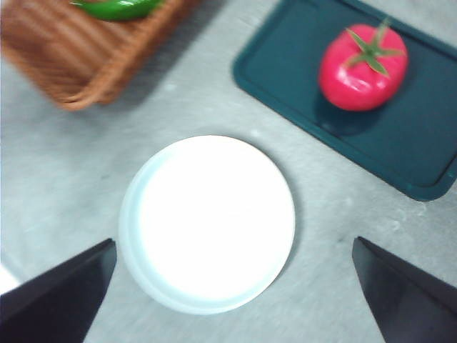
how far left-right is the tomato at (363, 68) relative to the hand Right 0.116 m
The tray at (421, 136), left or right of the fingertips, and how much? Right 0.193 m
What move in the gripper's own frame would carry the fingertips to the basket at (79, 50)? Left 0.205 m / up 0.065 m / forward 0.354 m
